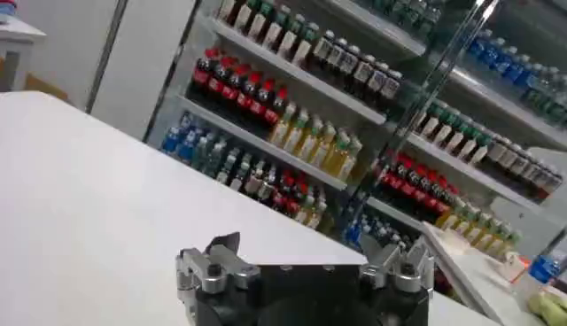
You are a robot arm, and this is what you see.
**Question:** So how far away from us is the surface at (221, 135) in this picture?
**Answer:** Approximately 5.0 ft.

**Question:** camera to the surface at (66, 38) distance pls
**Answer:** Its depth is about 6.0 ft.

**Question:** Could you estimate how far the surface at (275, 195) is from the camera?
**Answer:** The depth is 4.7 ft.

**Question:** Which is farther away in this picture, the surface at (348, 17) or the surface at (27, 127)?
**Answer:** the surface at (348, 17)

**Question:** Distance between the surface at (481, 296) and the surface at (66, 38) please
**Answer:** That's roughly 8.2 ft.

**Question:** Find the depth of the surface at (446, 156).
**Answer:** It's about 4.6 ft away.

